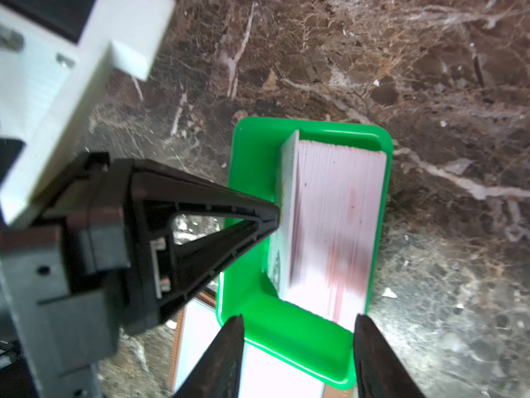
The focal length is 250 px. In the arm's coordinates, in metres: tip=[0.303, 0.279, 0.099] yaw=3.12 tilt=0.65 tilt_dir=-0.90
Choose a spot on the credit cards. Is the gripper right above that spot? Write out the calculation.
Credit cards: at (335, 218)
Going straight down, the gripper lands at: (327, 291)
Gap right in the picture ≈ 0.005 m
Gap up in the picture ≈ 0.036 m
Picture right, in the arm's axes = (cos(yaw), sin(yaw)) = (cos(3.12), sin(3.12)) = (-1.000, 0.022)
Picture up, in the arm's axes = (-sin(yaw), cos(yaw)) = (-0.022, -1.000)
Move = gap right × picture right + gap up × picture up = 0.005 × (-1.000, 0.022) + 0.036 × (-0.022, -1.000) = (-0.006, -0.036) m
Goal = tip + move = (0.303, 0.279) + (-0.006, -0.036) = (0.297, 0.243) m
Distance to move = √((-0.006)² + (-0.036)²) = 0.036 m
Lined up (within 0.02 m)? 0.036 ≥ 0.02, so no
